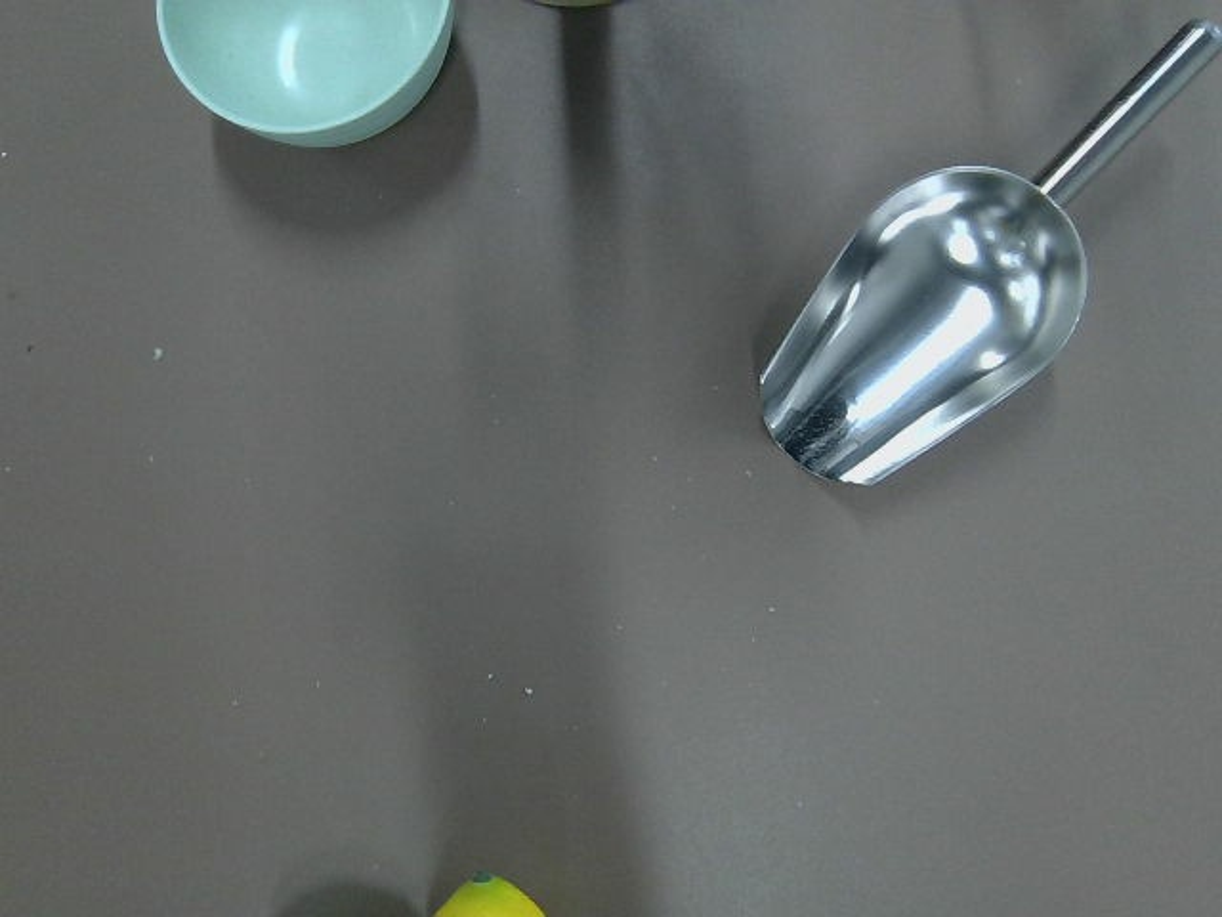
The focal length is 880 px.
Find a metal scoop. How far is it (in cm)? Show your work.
Location: (951, 297)
Opposite edges: (951, 169), (1068, 334)
Apparent span = √((1068 − 951)² + (334 − 169)²) = 202 px
Actual span ≈ 8.6 cm
Distance = focal length × actual span / apparent span = 880 × 8.6 / 202 = 37.5 cm
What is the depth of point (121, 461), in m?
0.434
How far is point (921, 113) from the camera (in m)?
0.416
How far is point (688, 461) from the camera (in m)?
0.411
